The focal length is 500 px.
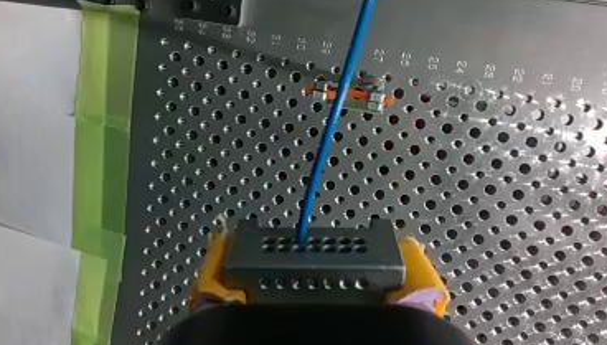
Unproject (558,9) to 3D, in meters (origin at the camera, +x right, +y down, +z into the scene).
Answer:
(0.175, -0.112, 0.344)

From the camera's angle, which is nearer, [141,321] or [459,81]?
[459,81]

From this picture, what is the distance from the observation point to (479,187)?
0.376 m

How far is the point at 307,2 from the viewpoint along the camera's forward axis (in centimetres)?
37.5

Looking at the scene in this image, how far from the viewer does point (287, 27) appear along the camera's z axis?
382 millimetres

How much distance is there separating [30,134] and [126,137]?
0.302 ft

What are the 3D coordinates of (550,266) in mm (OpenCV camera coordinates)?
(188, 72, 377)

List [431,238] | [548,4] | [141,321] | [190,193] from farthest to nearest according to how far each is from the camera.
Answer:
[141,321] > [190,193] > [431,238] > [548,4]

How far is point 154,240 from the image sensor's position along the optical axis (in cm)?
43.8

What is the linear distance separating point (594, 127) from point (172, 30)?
0.325 meters

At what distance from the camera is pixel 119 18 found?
40.6 cm

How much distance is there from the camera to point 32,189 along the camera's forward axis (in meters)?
0.453

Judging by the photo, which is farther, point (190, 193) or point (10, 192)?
point (10, 192)

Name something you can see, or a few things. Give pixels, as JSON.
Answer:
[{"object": "grey connector", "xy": [314, 255]}, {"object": "blue cable", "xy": [338, 108]}]

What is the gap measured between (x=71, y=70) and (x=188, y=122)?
111 millimetres

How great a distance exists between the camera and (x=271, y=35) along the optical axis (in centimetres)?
38.5

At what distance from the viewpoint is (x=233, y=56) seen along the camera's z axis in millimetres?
394

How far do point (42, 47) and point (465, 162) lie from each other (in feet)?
1.185
